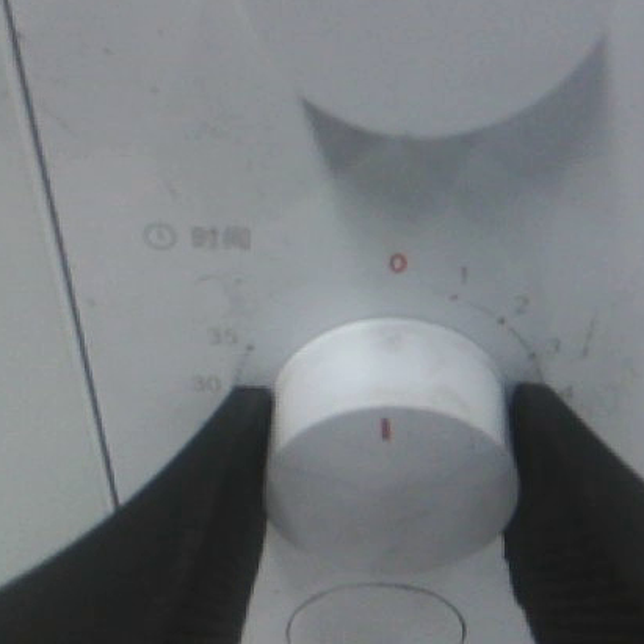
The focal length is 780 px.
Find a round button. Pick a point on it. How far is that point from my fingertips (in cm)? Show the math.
Where the fingertips would meet: at (383, 440), depth ≈ 12.0 cm
Round button: at (375, 621), depth ≈ 15.5 cm
Forward = object depth − fingertip depth = 15.5 − 12.0 = 3.5 cm
Right of the fingertips ≈ -0.2 cm
Down from the fingertips ≈ 4.4 cm
Distance = √(forward² + right² + down²) = √(3.5² + (-0.2)² + 4.4²) = 5.6 cm
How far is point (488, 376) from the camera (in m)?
0.113
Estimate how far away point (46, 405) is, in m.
0.123
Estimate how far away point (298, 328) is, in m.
0.115
